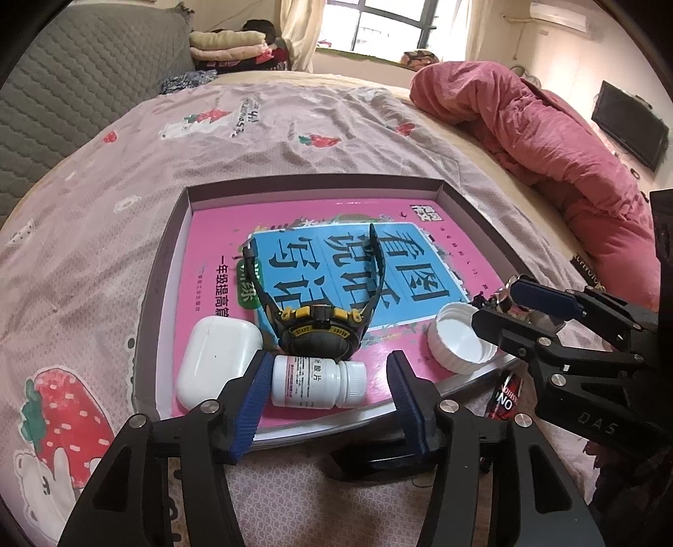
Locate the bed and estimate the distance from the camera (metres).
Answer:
[294, 139], 0.367 metres

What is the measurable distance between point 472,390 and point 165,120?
702 mm

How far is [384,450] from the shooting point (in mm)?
119

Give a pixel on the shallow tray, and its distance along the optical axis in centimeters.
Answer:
[168, 269], 16.4 centimeters

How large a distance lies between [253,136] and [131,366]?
38.0cm

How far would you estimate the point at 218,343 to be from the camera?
0.129 m

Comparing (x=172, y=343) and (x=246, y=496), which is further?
(x=172, y=343)

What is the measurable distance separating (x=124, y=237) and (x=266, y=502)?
0.829 ft

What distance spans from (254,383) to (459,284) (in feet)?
0.624

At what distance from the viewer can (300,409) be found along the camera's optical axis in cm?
13.0

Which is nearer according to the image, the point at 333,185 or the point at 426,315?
the point at 426,315

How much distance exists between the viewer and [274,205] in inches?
9.90

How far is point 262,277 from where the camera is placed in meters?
0.190

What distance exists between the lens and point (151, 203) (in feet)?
0.758

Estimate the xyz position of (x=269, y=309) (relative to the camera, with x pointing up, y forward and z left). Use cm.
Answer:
(-1.2, 14.1, 3.5)

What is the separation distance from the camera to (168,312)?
0.151 m

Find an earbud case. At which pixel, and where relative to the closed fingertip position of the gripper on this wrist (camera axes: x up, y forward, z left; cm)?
[214, 361], offset (-0.3, -0.9, 6.1)

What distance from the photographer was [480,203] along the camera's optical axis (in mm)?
353

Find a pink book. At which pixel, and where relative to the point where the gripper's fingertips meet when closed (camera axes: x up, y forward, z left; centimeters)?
(219, 235), offset (8.2, 8.3, 10.1)

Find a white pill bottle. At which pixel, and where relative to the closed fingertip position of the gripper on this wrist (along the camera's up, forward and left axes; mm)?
[318, 381], offset (-9, -12, 6)

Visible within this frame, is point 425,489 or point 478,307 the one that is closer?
point 425,489

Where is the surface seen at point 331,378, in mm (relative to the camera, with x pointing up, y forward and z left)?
(-43, 120, 0)
